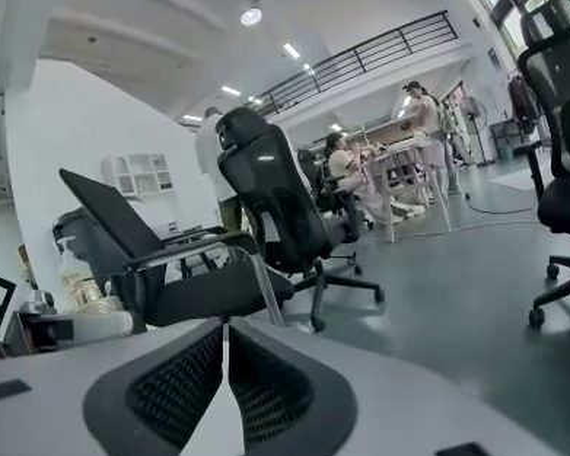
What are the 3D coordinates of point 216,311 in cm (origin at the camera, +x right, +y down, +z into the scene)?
(-18.8, 24.2, 59.3)

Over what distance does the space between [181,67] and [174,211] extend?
5.853 metres

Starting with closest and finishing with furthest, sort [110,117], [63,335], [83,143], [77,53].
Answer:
[63,335] → [83,143] → [110,117] → [77,53]

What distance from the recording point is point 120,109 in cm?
250.1

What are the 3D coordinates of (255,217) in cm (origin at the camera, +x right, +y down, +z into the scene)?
(-15.0, -5.3, 114.9)

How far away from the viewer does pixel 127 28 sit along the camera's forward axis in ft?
10.724

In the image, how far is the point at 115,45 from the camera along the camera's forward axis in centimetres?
346.2

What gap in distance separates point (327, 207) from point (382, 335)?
1983 mm

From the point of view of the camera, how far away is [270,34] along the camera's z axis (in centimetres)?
508.1

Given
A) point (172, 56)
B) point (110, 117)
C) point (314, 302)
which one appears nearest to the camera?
point (314, 302)

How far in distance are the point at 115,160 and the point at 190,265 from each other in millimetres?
2150

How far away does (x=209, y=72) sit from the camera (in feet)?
19.207

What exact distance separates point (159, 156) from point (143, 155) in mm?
307

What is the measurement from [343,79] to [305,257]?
18.592ft

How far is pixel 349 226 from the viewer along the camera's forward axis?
113.8cm

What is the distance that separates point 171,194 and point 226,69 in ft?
17.561

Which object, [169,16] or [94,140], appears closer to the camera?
[94,140]

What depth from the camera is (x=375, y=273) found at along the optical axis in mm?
1506

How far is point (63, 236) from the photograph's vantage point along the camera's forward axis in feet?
3.623

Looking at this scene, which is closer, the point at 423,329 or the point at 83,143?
the point at 423,329

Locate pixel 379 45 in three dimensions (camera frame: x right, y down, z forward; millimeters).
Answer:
(2441, -4111, 4221)

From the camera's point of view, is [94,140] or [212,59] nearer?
[94,140]

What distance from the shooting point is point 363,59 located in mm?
4377
